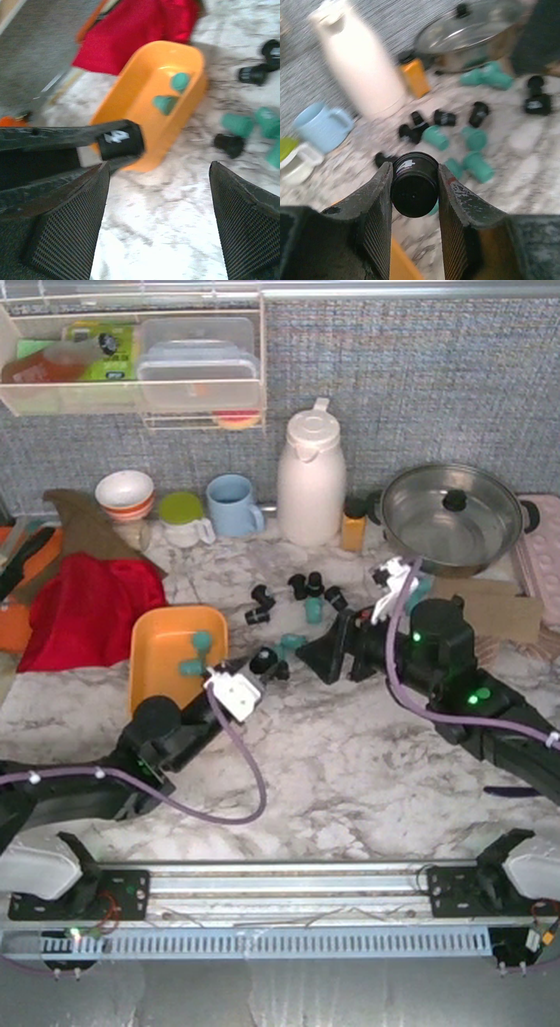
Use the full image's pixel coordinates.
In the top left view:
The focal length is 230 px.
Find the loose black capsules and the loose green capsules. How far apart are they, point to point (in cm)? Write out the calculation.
Loose black capsules: pixel (255, 73), depth ≈ 35.7 cm
Loose green capsules: pixel (270, 121), depth ≈ 31.5 cm
Gap in the image plane ≈ 8.0 cm
Depth gap = 35.7 - 31.5 = 4.2 cm
Straight-line distance = √(gap in the image plane² + depth gap²) = √(8.0² + 4.2²) = 9.0 cm
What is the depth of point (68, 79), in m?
0.656
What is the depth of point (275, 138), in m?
0.329
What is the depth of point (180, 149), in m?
0.404
